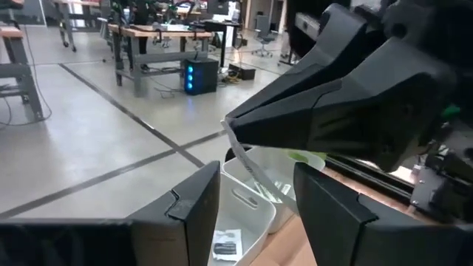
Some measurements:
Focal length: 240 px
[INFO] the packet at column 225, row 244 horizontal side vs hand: left
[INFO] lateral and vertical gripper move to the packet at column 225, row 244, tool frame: left 3 centimetres, down 24 centimetres
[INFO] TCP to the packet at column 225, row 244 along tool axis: 20 centimetres
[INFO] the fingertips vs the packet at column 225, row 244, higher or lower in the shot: higher
